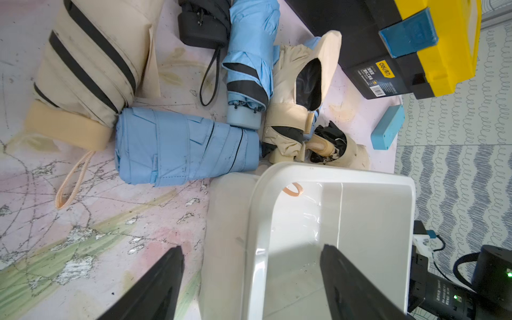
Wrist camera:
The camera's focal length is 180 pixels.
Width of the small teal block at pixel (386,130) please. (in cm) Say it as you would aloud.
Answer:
Six centimetres.
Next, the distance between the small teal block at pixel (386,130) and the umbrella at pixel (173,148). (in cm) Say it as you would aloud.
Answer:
Fifty-four centimetres.
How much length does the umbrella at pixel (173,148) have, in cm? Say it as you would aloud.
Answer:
Sixteen centimetres.
